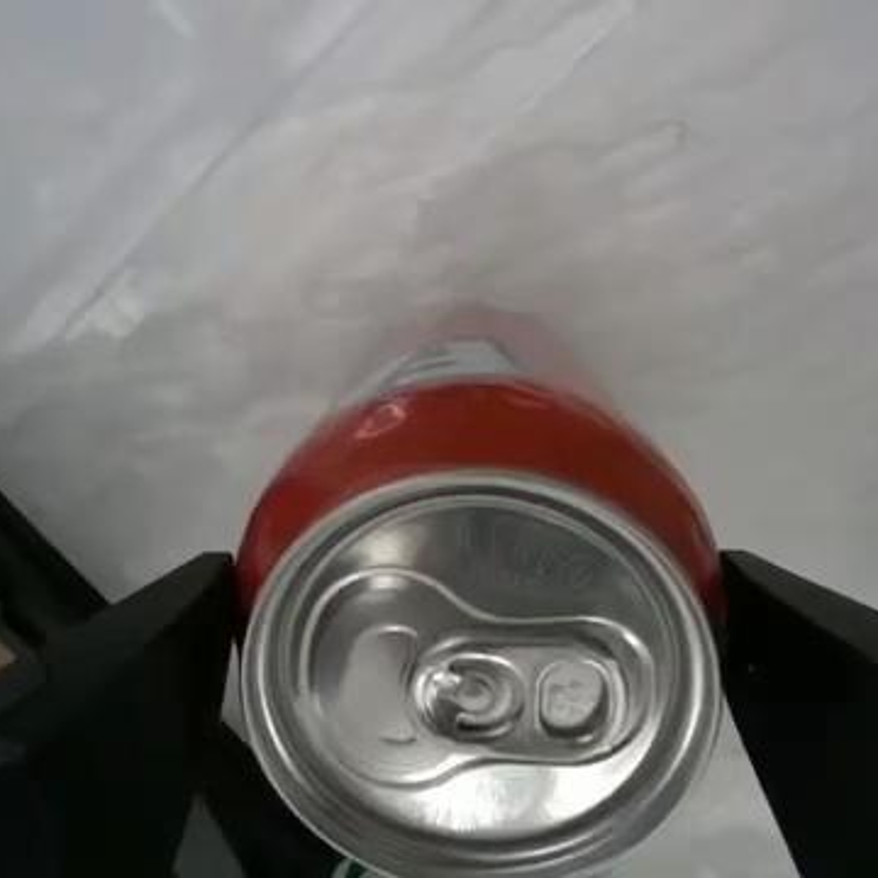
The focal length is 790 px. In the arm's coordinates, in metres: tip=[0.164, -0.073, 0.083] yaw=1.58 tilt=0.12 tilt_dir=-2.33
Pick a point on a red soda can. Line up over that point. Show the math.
Red soda can: at (479, 452)
Going straight down, the gripper lands at: (457, 584)
Offset right in the image: about 0.002 m
Offset up in the image: about 0.025 m
Image right, in the arm's axes = (cos(yaw), sin(yaw)) = (cos(1.58), sin(1.58)) = (-0.009, 1.000)
Image up, in the arm's axes = (-sin(yaw), cos(yaw)) = (-1.000, -0.009)
Move = offset right * image right + offset up * image up = 0.002 * (-0.009, 1.000) + 0.025 * (-1.000, -0.009) = (-0.025, 0.002) m
New position = tip + move = (0.164, -0.073) + (-0.025, 0.002) = (0.139, -0.071) m
Length of the move = sqrt((-0.025)^2 + 0.002^2) = 0.025 m
Lined up before moving (within 0.02 m)? 0.025 >= 0.02, so no
